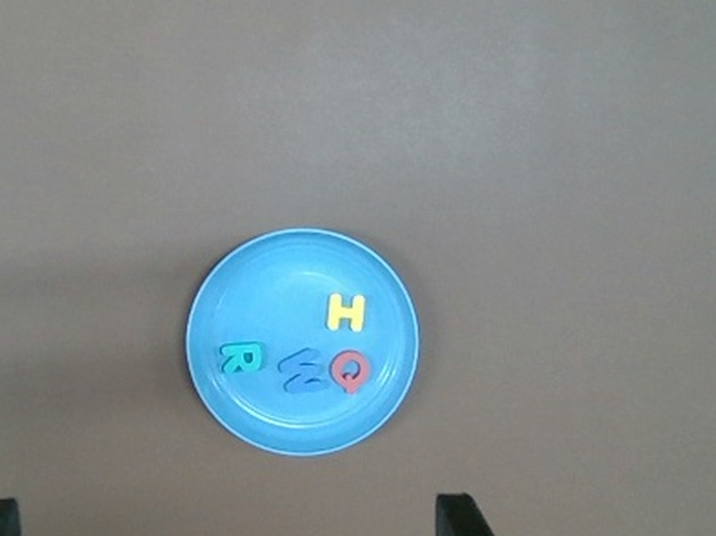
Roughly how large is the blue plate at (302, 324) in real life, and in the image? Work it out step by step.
Physical size ≈ 19.6 cm
Edge pixels: (221, 423), (382, 262)
Size in pixels = √((382 − 221)² + (423 − 262)²) = 228 px
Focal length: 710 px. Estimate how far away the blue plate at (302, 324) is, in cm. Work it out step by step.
Distance = focal length × physical size / size in pixels = 710 × 19.6 / 228 = 61.0 cm
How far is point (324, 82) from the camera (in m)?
0.60
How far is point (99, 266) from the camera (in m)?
0.62
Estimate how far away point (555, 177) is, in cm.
60.5
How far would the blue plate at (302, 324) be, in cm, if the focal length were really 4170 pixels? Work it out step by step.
Distance = focal length × physical size / size in pixels = 4170 × 19.6 / 228 = 358.5 cm
